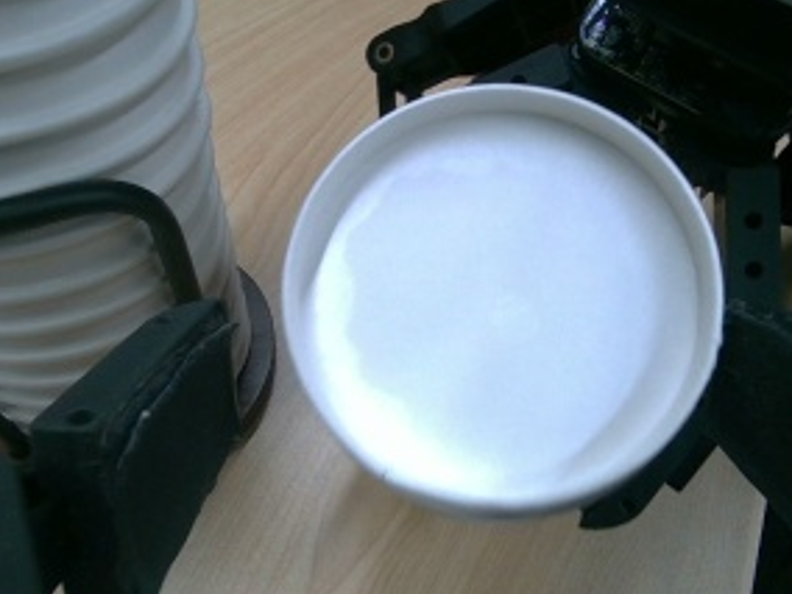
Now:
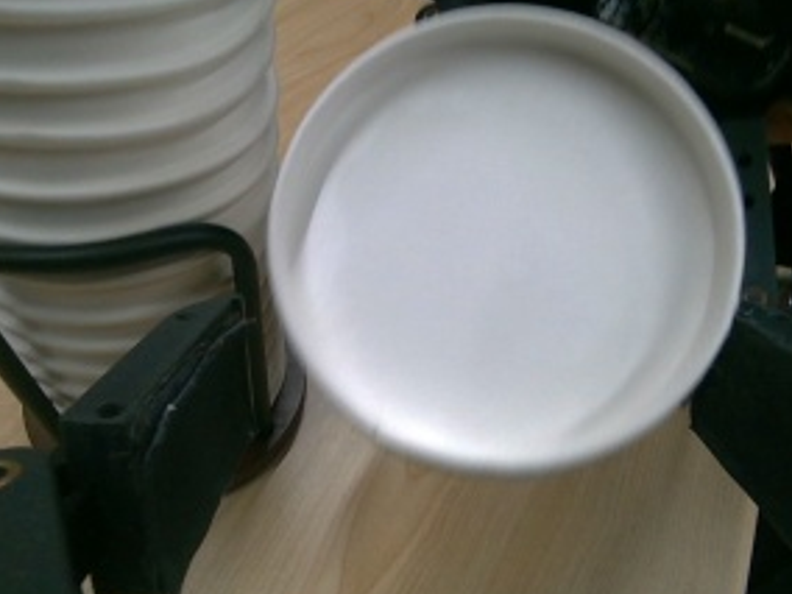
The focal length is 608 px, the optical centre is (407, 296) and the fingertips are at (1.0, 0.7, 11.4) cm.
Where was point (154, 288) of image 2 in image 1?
[59, 259]
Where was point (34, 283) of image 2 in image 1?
out of view
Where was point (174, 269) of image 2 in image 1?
[79, 235]
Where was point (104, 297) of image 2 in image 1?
out of view
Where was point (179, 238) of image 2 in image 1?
[79, 198]
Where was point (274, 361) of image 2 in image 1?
[237, 336]
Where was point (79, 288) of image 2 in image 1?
out of view
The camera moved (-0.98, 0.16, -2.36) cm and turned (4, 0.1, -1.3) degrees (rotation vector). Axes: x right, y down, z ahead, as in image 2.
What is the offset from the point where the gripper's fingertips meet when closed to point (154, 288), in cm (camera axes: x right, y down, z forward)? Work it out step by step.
In image 1: (59, 259)
Lens distortion: small
With the camera's turn undone = (59, 259) rotated by (-4, -0.1, 1.3) degrees = (59, 294)
Disparity in x = 59 - 154 = -95 px
Pixels from centre = 59 - 407 = -348 px
Depth = (focal length * move right - pixels from centre * move ahead) / disparity = (608 * (-0.98) - (-348) * (-2.36)) / (-95) = (-595.84 - 821.28) / (-95) = -1417.12 / (-95) = 14.9 cm
Right of the camera = (x - centre x) * depth / focal length = (154 - 407) * 14.9 / 608 = -6.2 cm
Down from the camera = (y - centre y) * depth / focal length = (288 - 296) * 14.9 / 608 = -0.2 cm
From the fingertips = (right, down, depth) - fingertips = (-6.2, -0.2, 14.9) - (1.0, 0.7, 11.4) = (-7.2, -0.9, 3.5) cm
Would the fingertips close on that exact spot? no
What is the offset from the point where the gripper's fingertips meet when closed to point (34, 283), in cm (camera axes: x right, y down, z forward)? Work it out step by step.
In image 1: out of view, so can't triangulate
Depth by eye ≈ 13.9 cm
Right of the camera = (x - centre x) * depth / focal length = (34 - 407) * 13.9 / 608 = -8.5 cm
Down from the camera = (y - centre y) * depth / focal length = (283 - 296) * 13.9 / 608 = -0.3 cm
From the fingertips = (right, down, depth) - fingertips = (-8.5, -0.3, 13.9) - (1.0, 0.7, 11.4) = (-9.5, -1.0, 2.5) cm
Would the fingertips close on that exact spot? no
